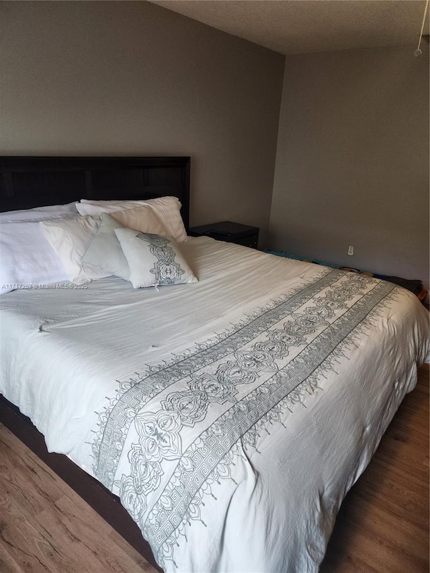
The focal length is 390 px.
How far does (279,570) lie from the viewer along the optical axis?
1054 mm

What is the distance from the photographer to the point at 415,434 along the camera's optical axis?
2172 mm

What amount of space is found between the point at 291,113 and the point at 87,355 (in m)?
3.89

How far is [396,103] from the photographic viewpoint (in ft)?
12.1

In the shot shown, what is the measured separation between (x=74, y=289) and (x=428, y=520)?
200cm

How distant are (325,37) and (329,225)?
6.04 feet

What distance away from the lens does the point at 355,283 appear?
7.97 ft

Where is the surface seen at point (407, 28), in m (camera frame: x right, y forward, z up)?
(1.53, 3.09, 2.06)

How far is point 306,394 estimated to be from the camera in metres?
1.35

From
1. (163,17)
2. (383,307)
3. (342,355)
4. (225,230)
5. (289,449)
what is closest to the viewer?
(289,449)

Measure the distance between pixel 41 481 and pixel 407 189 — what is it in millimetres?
3876

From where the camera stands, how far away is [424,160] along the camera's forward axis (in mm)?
3674

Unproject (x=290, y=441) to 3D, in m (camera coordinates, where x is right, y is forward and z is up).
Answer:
(0.23, 1.18, -0.47)

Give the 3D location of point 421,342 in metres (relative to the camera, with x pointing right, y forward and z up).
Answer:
(1.19, 2.22, -0.32)

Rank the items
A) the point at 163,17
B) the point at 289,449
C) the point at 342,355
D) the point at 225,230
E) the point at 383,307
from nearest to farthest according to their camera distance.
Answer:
the point at 289,449
the point at 342,355
the point at 383,307
the point at 163,17
the point at 225,230

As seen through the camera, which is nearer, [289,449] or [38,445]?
[289,449]

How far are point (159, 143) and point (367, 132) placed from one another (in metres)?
2.16

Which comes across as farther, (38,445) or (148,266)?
(148,266)

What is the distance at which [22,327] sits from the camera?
5.46 feet

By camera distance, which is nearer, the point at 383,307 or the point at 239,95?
the point at 383,307

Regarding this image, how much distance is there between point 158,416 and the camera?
1.19 meters

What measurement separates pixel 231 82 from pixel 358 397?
324 centimetres

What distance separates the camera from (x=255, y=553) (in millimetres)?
1009
